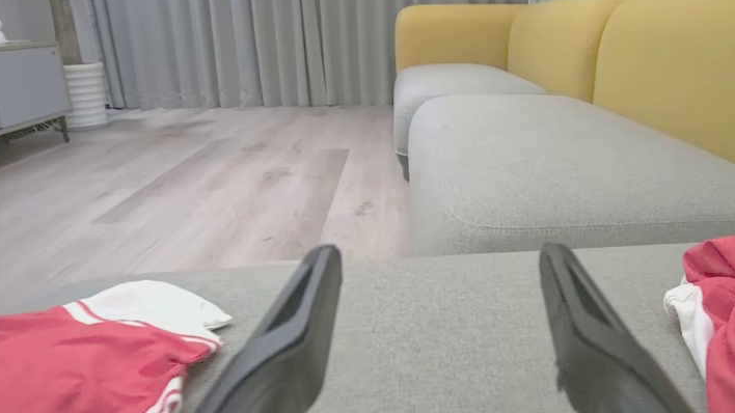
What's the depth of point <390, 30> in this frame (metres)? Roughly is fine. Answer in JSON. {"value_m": 3.54}
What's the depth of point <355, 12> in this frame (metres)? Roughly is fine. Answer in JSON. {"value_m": 3.51}
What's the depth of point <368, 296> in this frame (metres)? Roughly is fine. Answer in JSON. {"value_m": 0.39}
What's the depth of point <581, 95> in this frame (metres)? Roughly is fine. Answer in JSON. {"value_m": 1.65}
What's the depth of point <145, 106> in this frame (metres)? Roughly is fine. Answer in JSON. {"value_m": 3.74}
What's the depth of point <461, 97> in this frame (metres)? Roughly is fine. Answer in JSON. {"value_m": 1.47}
